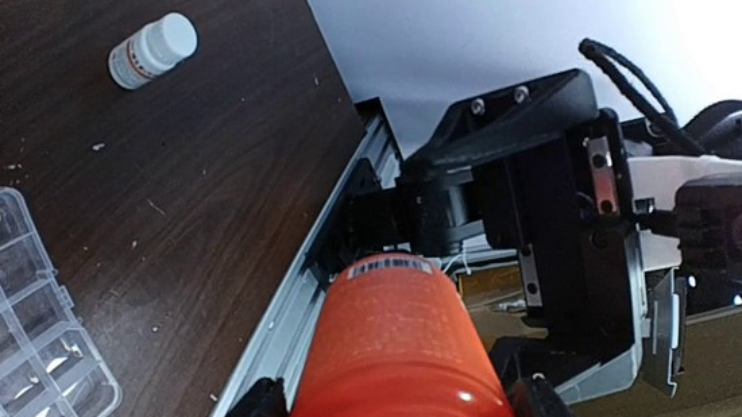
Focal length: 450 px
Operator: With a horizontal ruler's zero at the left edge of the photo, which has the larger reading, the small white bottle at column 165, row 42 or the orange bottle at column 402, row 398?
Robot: the orange bottle
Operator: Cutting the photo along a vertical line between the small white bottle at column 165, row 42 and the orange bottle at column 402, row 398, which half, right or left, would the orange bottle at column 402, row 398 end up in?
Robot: right
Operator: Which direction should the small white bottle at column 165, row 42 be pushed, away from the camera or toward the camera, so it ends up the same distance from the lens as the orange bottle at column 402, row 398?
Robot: toward the camera
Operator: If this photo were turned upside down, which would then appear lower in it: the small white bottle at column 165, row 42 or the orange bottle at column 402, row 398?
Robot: the small white bottle
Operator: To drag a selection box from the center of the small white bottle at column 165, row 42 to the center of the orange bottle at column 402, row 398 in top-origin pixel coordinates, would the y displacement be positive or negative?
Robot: positive
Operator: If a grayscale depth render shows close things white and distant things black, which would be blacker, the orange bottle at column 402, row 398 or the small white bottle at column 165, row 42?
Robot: the small white bottle
